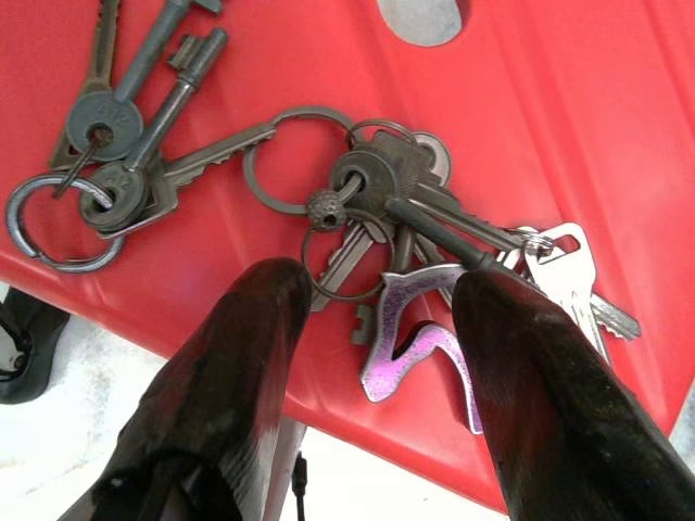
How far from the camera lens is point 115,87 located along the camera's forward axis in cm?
10.4

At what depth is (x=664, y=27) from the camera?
134 mm

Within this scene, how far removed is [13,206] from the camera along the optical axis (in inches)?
3.74

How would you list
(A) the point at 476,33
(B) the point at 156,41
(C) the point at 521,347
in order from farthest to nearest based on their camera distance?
(A) the point at 476,33 > (B) the point at 156,41 > (C) the point at 521,347

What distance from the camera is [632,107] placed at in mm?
134

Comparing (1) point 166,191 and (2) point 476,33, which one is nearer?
(1) point 166,191

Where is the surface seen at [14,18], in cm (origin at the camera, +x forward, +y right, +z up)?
(10.0, -7.7, 5.6)

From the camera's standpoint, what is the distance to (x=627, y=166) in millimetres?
135

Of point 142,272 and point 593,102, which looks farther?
point 593,102

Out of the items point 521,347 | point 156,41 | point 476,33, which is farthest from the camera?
point 476,33

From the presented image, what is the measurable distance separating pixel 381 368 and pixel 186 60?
92 mm

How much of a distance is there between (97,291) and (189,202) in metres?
0.031

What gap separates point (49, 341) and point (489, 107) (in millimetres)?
549

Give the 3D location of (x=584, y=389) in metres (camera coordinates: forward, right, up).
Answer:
(0.058, 0.032, -0.018)

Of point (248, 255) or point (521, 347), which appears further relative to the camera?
point (248, 255)

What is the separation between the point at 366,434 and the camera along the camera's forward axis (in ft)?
0.375

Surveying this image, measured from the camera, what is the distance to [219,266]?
11.3cm

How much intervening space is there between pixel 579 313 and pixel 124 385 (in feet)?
1.698

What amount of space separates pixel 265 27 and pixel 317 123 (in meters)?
0.028

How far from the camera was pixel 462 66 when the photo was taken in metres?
0.128

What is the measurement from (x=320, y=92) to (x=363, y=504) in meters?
0.540

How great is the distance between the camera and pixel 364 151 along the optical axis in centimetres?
11.3

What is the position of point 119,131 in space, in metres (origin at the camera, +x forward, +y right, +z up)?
(0.102, -0.054, 0.030)
